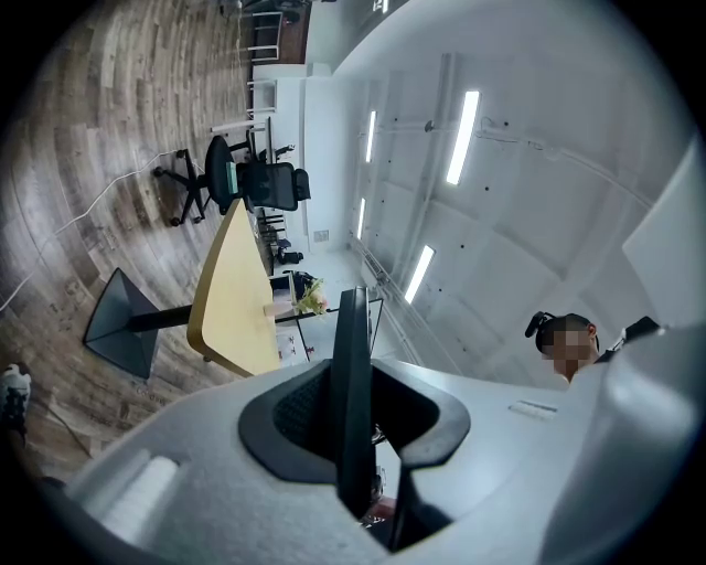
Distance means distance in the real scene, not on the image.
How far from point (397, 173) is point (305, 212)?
307.7 centimetres

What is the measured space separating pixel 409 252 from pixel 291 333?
3.417 meters

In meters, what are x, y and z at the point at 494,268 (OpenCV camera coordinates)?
(2.377, -0.200, 2.295)

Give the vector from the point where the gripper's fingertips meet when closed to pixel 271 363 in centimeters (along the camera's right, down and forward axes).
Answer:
(-35.2, 30.1, 51.8)

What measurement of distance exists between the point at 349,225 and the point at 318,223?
1176mm

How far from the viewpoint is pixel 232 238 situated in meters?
0.447

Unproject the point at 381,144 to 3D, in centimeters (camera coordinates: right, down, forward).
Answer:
(73.9, -355.9, 359.4)

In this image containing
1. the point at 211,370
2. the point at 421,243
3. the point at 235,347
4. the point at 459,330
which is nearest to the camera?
the point at 235,347

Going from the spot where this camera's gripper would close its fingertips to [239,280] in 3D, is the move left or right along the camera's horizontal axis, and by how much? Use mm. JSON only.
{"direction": "left", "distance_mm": 367}

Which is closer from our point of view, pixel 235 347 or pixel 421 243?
pixel 235 347

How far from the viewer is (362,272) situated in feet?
17.483

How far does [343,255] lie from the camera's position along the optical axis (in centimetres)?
630.5

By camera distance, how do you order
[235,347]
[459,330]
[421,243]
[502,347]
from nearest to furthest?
[235,347] < [502,347] < [459,330] < [421,243]

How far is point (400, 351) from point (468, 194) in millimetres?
3633

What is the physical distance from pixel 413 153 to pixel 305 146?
9.490 feet

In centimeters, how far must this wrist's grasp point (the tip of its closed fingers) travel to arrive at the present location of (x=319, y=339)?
185.8

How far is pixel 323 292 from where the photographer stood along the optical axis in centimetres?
82.6

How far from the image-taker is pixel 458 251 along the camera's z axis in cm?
287.7

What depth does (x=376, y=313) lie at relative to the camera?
6.199 feet

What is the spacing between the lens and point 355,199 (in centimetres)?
529.5

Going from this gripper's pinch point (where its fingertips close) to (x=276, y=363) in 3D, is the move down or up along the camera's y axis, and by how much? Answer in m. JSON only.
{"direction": "down", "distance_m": 0.342}

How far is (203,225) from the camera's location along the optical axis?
4.570 ft

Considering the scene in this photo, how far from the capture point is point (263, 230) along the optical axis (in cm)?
456.9

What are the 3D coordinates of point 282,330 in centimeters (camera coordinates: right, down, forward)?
(-162.9, 116.8, 364.6)

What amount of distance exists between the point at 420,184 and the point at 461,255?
165.2cm

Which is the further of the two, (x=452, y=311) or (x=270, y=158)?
(x=452, y=311)

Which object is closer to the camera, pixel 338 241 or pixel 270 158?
pixel 270 158
